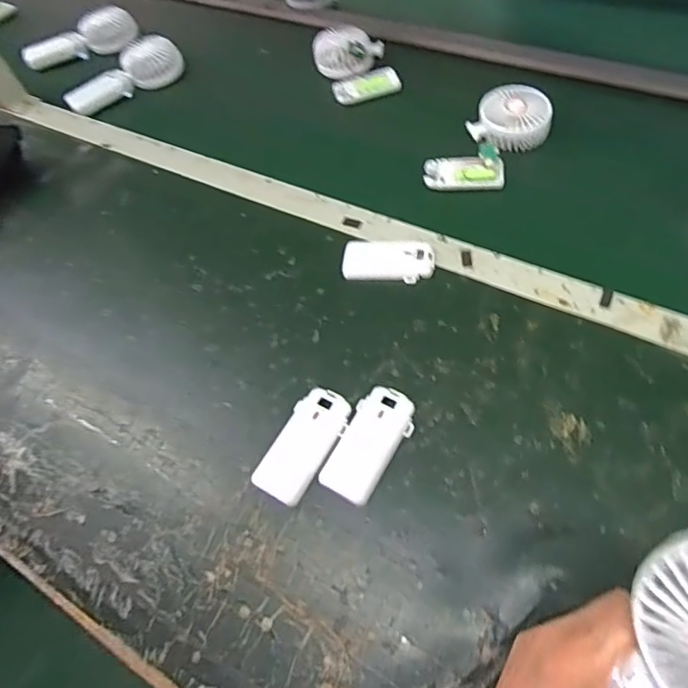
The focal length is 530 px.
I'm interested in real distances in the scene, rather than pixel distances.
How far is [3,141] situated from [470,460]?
0.757 meters

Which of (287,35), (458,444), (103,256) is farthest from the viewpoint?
(287,35)

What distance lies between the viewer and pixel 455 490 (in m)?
0.432

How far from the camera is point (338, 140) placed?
3.208 ft

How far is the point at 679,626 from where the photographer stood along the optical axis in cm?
24.7

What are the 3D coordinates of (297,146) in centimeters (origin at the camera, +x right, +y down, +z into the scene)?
(-8.4, -37.6, 97.4)

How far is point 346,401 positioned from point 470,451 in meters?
0.116

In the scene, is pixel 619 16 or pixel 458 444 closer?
pixel 458 444

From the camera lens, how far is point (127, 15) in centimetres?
96.4

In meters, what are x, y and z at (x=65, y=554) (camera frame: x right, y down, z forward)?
(-0.214, 0.160, 0.483)

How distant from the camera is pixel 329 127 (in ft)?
3.167

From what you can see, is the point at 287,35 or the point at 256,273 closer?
the point at 256,273

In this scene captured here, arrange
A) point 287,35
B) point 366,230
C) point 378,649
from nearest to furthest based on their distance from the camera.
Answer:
point 378,649 → point 366,230 → point 287,35

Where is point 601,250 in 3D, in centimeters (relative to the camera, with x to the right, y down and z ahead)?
(36.0, -13.0, 68.2)

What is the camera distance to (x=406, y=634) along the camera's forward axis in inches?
15.49

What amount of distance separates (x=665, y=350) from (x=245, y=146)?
2.582 ft

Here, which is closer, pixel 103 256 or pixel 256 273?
pixel 256 273

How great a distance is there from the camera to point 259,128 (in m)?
0.948

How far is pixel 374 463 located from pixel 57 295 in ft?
1.361

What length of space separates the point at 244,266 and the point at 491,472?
0.343m

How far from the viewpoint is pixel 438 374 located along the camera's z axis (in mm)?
486

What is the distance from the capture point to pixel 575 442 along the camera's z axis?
0.428 m

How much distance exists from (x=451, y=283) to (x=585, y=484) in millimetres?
225
